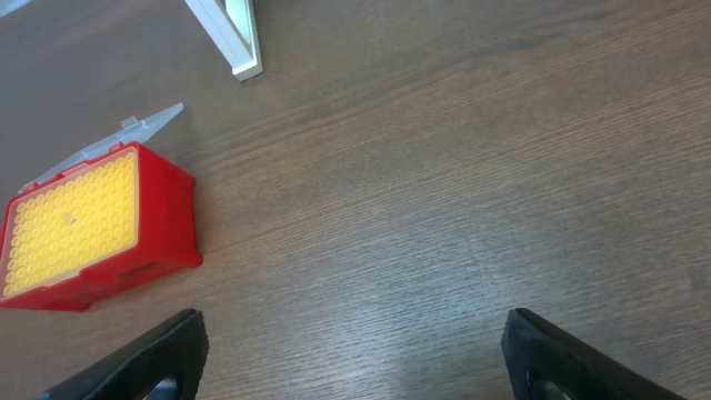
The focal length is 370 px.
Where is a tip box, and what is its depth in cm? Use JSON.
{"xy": [90, 227], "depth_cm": 24.6}
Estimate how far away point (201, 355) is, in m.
0.096
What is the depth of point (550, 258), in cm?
20.9
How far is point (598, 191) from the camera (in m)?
0.215
